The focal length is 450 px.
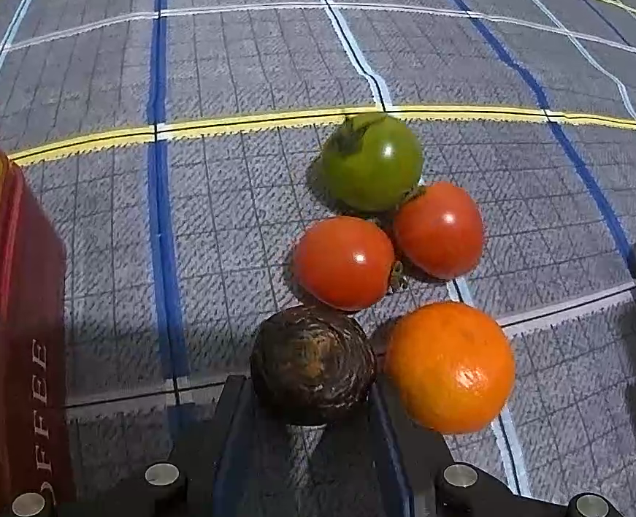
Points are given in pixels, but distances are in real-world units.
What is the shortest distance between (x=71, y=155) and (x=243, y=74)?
0.090 m

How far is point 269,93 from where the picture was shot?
0.653 ft

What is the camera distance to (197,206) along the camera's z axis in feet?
0.537

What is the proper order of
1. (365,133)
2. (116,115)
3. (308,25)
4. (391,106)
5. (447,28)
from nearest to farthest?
1. (365,133)
2. (116,115)
3. (391,106)
4. (308,25)
5. (447,28)

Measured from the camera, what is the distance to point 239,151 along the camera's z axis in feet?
0.588

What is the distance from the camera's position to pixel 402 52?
0.232 meters

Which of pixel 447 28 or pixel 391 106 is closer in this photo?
pixel 391 106

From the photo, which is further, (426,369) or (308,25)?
(308,25)

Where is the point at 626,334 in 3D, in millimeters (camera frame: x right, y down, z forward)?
(137, 32, 163)

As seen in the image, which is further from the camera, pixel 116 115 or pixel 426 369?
pixel 116 115

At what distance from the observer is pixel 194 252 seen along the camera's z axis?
0.154 meters

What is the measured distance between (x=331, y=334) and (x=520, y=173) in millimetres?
138

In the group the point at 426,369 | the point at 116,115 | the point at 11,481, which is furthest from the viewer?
the point at 116,115

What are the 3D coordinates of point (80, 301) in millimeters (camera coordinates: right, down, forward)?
(-82, 15, 139)

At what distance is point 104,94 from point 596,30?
0.409 meters

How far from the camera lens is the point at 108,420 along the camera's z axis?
12.2 centimetres

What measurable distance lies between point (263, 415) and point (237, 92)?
144mm

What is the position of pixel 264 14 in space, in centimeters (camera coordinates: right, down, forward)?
(-3.1, -14.4, 23.5)

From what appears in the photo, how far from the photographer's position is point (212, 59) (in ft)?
0.682

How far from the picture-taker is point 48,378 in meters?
0.112

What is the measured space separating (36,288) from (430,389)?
0.382ft

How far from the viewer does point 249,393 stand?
0.109m

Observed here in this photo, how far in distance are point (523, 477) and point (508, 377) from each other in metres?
0.046
